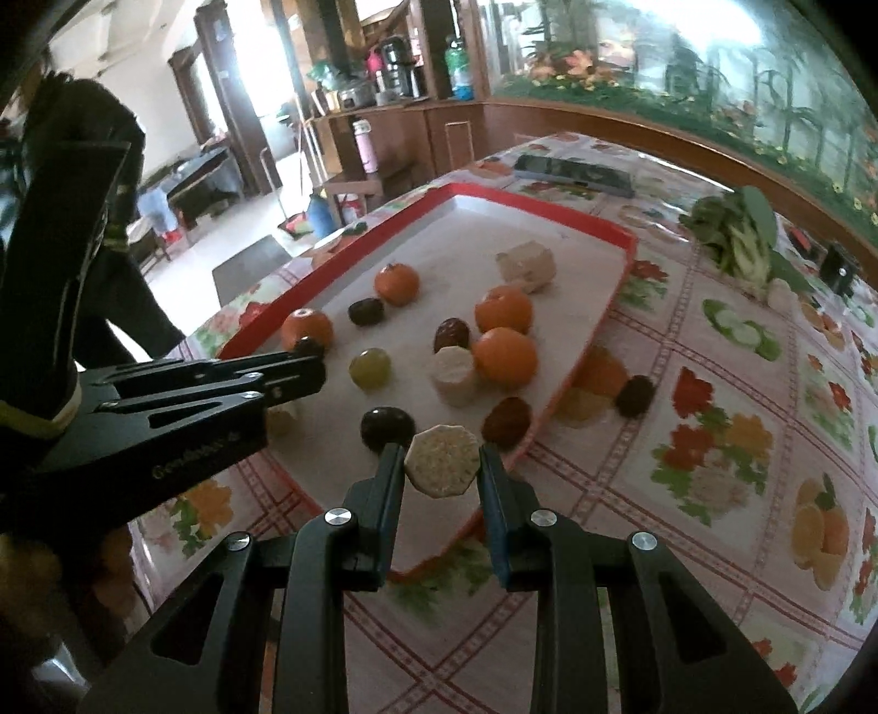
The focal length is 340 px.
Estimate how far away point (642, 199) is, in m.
0.33
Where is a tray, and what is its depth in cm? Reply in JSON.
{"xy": [449, 236], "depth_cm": 29.9}
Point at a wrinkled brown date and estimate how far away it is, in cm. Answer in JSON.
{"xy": [452, 333], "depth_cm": 19.9}
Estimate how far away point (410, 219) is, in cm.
30.2
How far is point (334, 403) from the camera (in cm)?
19.9
